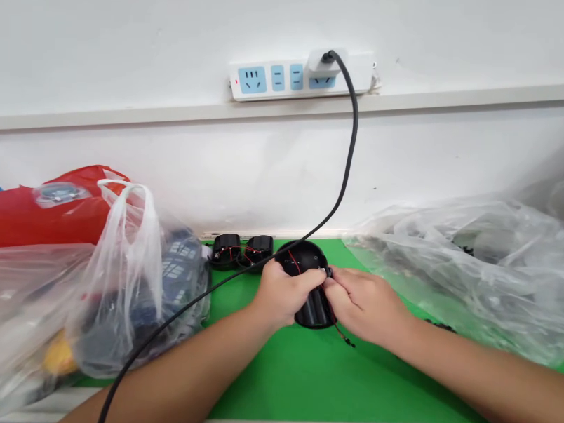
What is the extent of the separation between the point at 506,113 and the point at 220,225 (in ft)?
1.952

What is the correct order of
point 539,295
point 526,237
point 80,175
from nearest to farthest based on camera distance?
point 539,295
point 526,237
point 80,175

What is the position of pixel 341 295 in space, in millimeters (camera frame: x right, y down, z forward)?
(65, 122, 231)

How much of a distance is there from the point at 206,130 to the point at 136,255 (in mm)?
282

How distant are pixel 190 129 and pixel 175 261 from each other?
281mm

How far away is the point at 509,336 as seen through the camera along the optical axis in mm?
245

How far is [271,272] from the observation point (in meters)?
0.274

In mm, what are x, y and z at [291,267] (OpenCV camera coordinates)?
(13, 102, 295)

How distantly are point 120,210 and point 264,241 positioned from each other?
280 millimetres

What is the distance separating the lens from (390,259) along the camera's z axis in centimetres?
40.6

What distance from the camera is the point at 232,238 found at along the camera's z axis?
19.10 inches

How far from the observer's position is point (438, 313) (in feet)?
0.999

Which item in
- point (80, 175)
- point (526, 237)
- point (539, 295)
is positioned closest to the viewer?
point (539, 295)

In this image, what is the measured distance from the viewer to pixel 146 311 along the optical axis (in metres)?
0.216

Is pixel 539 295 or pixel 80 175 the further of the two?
pixel 80 175

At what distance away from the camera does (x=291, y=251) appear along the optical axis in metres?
0.286

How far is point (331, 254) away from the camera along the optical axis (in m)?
0.615

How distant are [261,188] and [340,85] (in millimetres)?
245

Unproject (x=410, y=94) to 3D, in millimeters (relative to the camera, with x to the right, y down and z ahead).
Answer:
(185, -222, 333)

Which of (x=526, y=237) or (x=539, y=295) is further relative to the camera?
(x=526, y=237)

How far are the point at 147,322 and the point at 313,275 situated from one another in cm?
18.3

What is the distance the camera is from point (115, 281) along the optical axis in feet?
0.764
